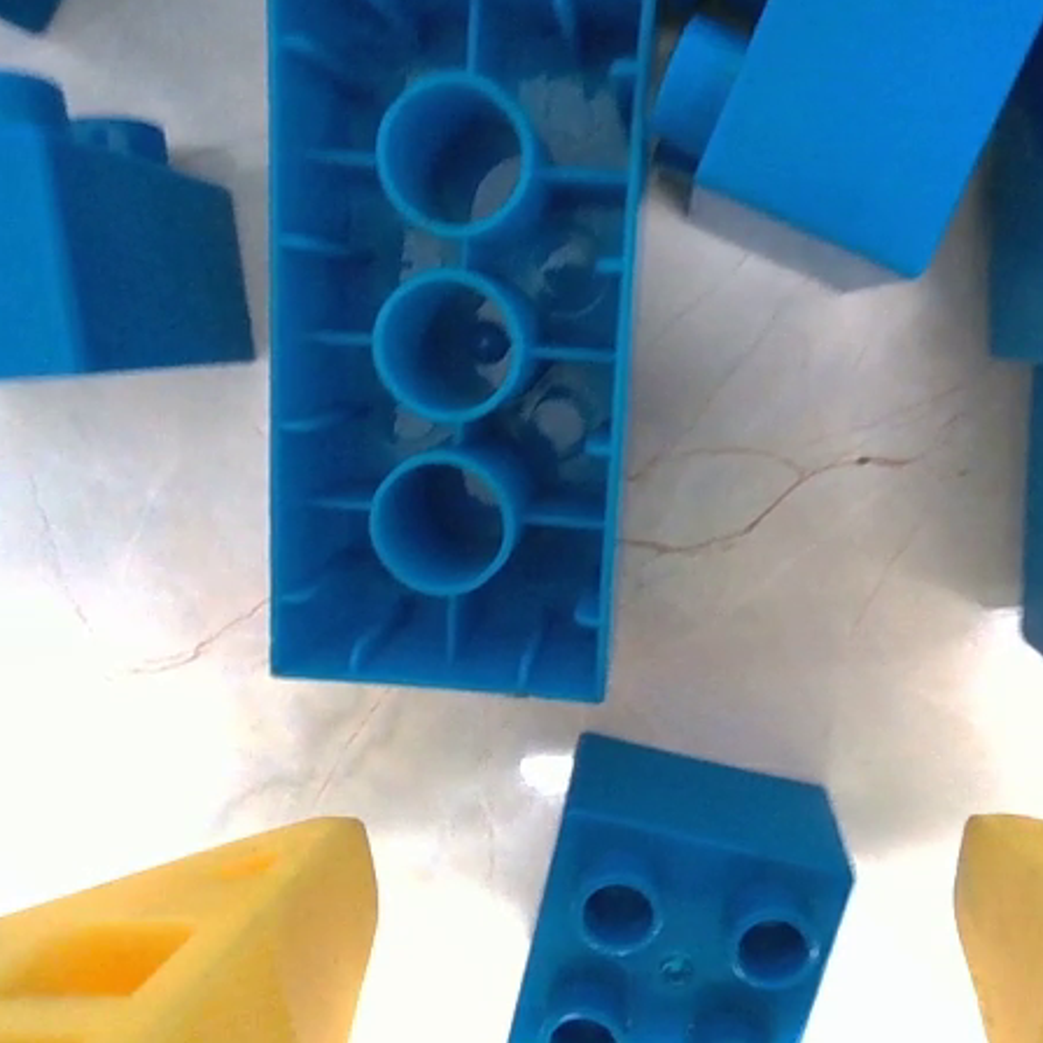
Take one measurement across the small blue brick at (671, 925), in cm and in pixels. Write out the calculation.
Actual span ~ 3.0 cm
Opposite edges: (544, 895), (826, 963)
Apparent span = sqrt((826 - 544)**2 + (963 - 895)**2) = 290 px
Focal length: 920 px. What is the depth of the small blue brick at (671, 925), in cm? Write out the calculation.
Depth = focal length * actual span / apparent span = 920 * 3.0 / 290 = 9.5 cm
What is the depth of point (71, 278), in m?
0.072
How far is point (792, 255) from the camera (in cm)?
8.6
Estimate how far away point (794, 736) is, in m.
0.111
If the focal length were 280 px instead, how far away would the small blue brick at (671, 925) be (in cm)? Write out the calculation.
Depth = focal length * actual span / apparent span = 280 * 3.0 / 290 = 2.9 cm
